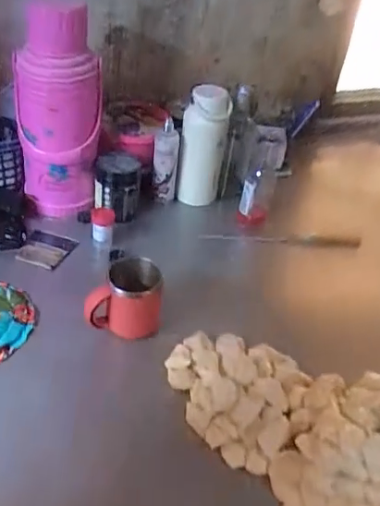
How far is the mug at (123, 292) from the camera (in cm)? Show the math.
Edges: (125, 257), (125, 339)
Physical span: about 12.6 cm
Span in the image = 339 - 257 = 82 px
Focal length: about 530 px
Distance = focal length * physical span / span in the image = 530 * 12.6 / 82 = 81.4 cm
